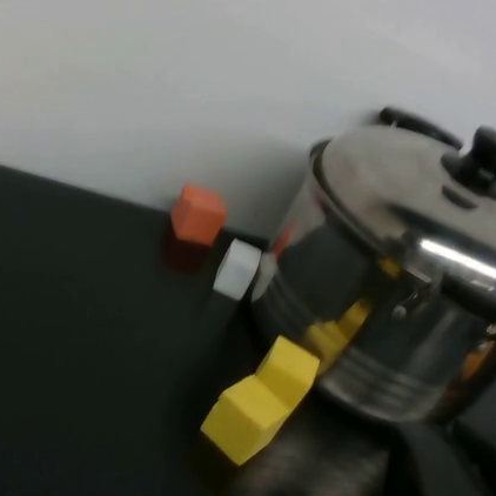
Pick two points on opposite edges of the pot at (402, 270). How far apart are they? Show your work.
Real size ≈ 24.3 cm
Edge pixels: (353, 409), (483, 127)
Apparent size = √((483 − 353)² + (409 − 127)²) = 311 px
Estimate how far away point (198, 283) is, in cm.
63.0
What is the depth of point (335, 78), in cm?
65.2
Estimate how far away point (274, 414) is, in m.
0.470
